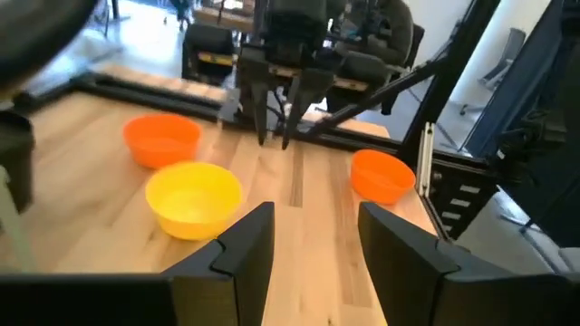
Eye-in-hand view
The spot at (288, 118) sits 27.8 cm from the camera.
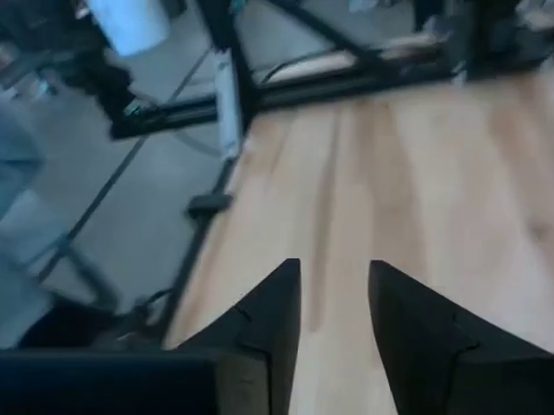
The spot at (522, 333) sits 25.5 cm from the camera.
